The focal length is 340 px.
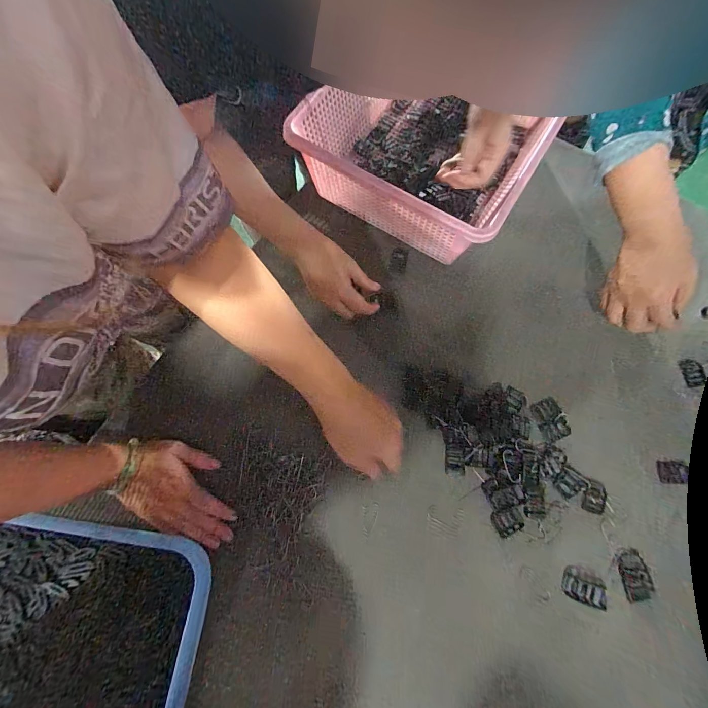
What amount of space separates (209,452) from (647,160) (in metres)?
0.636

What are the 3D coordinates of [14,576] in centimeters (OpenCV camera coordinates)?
(-39.3, 25.8, 39.8)

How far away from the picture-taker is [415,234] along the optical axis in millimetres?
500

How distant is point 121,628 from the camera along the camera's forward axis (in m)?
0.395

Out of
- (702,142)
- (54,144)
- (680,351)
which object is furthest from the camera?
(702,142)

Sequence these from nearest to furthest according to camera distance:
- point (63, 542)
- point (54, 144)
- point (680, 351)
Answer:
point (54, 144) → point (63, 542) → point (680, 351)

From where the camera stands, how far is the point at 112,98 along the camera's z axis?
14.2 centimetres

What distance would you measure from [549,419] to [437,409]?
150 millimetres

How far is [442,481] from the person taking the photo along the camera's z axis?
1.445 feet

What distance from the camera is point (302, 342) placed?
0.333 meters

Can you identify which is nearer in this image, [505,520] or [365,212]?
[505,520]

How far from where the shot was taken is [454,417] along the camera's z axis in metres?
0.460

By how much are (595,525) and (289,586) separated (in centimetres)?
38.4

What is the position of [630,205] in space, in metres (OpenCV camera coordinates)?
(0.342, -0.183, 0.424)

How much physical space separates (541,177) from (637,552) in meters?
0.559

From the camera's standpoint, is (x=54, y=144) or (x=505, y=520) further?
(x=505, y=520)

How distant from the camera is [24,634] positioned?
387mm

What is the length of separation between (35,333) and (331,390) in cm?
22.1

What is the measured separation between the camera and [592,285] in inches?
20.51

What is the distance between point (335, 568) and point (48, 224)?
445 mm

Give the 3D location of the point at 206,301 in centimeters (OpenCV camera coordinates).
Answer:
(-13.4, -4.8, 31.2)

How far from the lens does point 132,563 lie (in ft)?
1.336

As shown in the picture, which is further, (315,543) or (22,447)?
(315,543)
